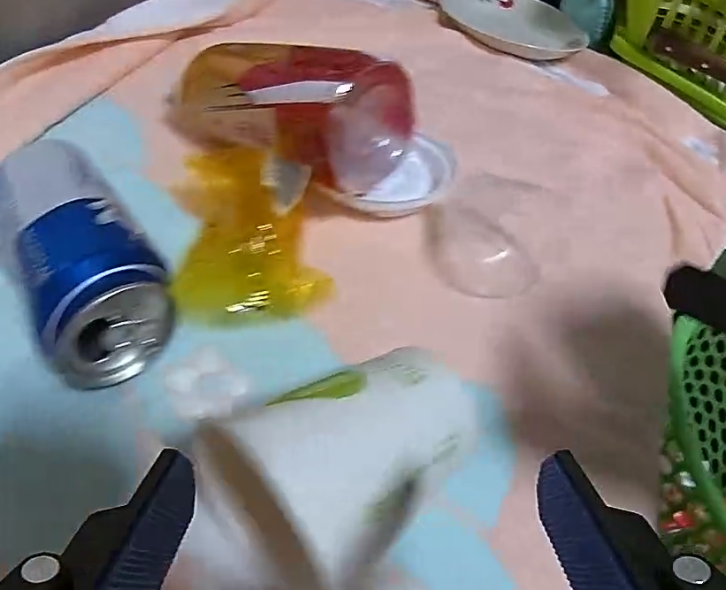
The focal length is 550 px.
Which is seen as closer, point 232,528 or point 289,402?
point 289,402

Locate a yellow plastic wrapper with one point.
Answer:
(247, 247)

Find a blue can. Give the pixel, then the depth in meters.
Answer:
(79, 265), 0.181 meters

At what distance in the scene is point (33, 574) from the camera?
65 mm

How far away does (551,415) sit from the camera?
24.7 cm

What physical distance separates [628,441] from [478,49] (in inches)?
17.47

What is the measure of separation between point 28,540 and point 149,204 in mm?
198

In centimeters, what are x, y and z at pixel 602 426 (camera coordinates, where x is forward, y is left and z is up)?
(24.7, -11.9, -6.4)

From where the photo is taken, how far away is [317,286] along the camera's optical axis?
0.244m

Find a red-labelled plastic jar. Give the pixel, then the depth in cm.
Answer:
[309, 105], 24.6 cm

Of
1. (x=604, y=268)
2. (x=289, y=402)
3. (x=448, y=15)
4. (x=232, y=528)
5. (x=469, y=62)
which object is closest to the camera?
(x=289, y=402)

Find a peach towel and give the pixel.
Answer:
[538, 167]

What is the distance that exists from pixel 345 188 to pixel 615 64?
17.53 inches

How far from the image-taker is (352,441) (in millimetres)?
157

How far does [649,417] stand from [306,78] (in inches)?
9.68

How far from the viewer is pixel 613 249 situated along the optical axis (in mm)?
344

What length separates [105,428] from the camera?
0.205 meters

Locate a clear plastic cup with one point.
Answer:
(481, 237)

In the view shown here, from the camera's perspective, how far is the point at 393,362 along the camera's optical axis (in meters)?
0.189

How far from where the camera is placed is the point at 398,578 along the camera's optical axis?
0.613 feet

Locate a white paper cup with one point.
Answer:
(335, 467)

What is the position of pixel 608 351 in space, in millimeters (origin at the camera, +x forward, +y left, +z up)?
(280, -136, -31)

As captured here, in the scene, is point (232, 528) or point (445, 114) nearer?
point (232, 528)
